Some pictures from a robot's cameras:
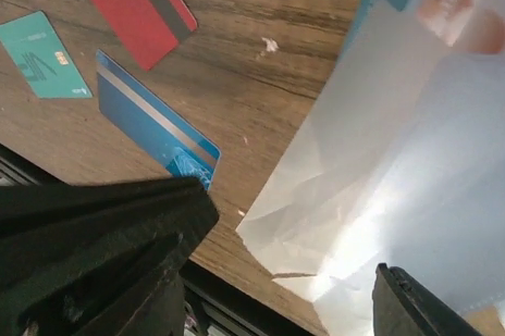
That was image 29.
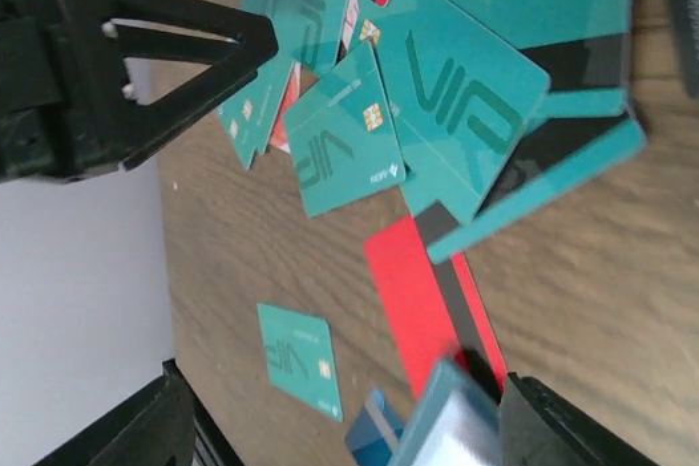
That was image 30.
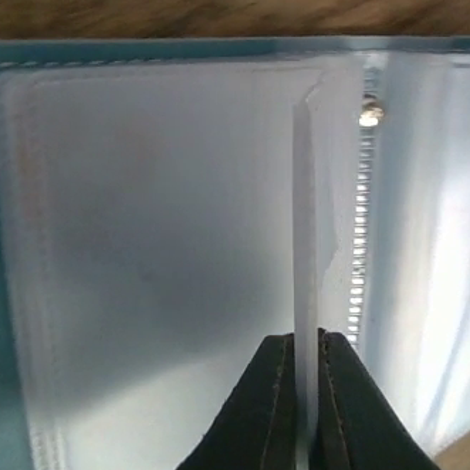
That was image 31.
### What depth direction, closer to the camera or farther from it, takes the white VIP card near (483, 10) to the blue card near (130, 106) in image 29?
farther

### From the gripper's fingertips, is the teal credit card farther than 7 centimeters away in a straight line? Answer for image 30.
Yep.

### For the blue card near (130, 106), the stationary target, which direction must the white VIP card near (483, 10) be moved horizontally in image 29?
left

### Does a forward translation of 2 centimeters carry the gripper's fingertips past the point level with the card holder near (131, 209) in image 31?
Yep.

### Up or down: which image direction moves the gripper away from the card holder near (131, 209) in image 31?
down

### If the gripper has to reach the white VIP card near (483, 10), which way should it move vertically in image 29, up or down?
up

